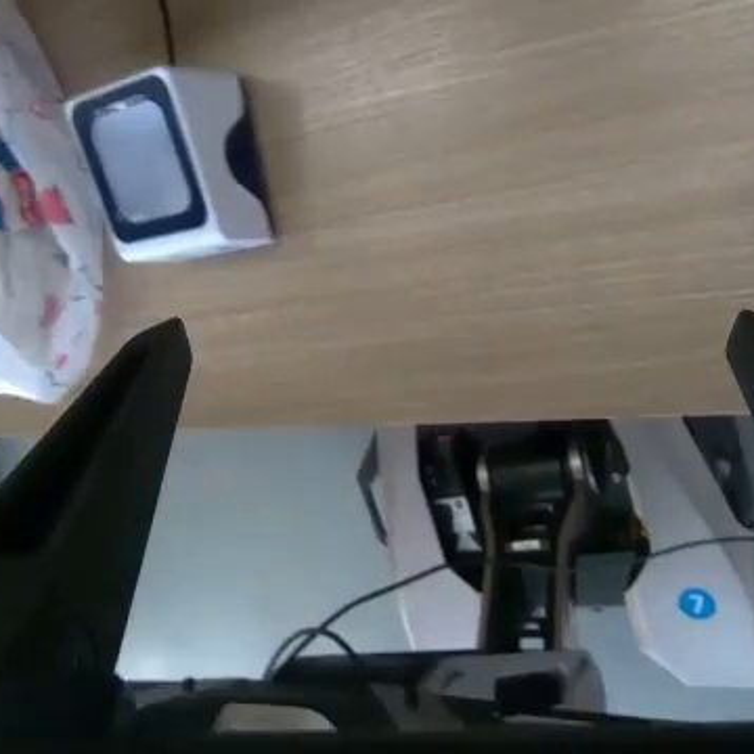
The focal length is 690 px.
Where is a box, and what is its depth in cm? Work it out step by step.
Position in the image: (164, 132)
Edges: (148, 69), (190, 259)
Apparent span = sqrt((190 - 148)**2 + (259 - 69)**2) = 195 px
True span ~ 11.3 cm
Distance = focal length * true span / apparent span = 690 * 11.3 / 195 = 40.0 cm
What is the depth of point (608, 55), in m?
0.347
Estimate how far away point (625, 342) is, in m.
0.377
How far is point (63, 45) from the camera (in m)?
0.507
